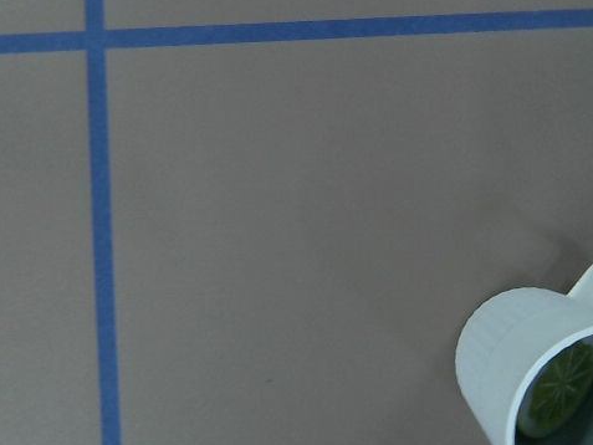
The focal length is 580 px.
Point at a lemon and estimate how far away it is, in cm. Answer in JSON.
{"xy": [561, 383], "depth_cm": 28.3}
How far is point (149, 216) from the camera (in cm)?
29.8
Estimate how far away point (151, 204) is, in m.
0.298
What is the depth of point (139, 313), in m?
0.298
